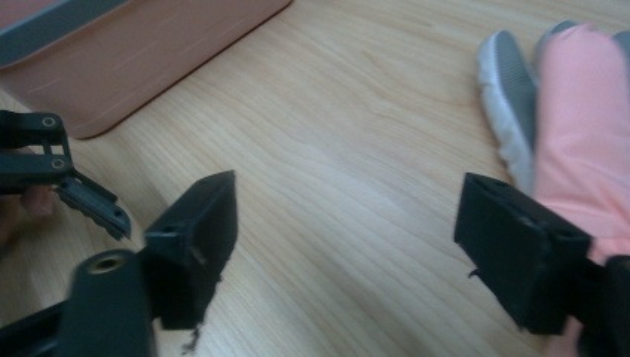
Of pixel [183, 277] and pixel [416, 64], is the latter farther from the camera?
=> Yes
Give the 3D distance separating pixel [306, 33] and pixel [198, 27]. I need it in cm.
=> Approximately 9.1 cm
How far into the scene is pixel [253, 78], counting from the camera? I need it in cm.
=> Approximately 26.3 cm
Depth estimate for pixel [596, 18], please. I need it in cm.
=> Approximately 24.1 cm
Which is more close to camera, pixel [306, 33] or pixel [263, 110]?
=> Pixel [263, 110]
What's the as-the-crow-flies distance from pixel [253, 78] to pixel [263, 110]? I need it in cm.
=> Approximately 4.1 cm
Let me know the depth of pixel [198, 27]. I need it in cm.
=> Approximately 25.8 cm
